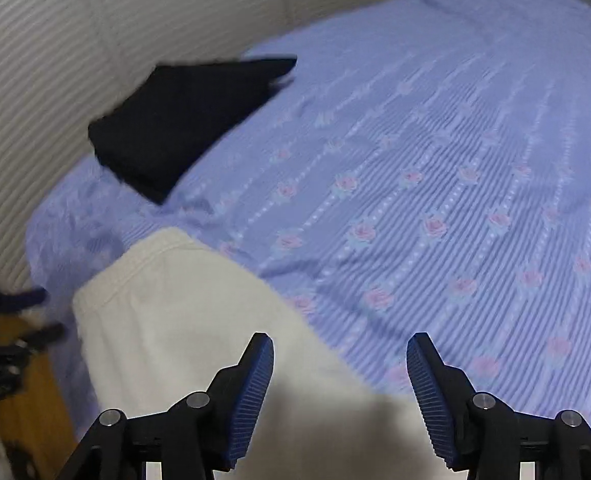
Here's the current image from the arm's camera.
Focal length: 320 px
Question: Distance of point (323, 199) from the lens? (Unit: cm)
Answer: 31.6 cm.

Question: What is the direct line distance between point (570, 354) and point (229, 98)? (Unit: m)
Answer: 0.490 m.

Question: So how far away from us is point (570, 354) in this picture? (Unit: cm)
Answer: 16.6 cm.

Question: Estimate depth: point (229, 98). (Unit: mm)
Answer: 411 mm.

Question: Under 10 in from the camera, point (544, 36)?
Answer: No.

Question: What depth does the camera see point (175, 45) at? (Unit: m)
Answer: 1.067 m.

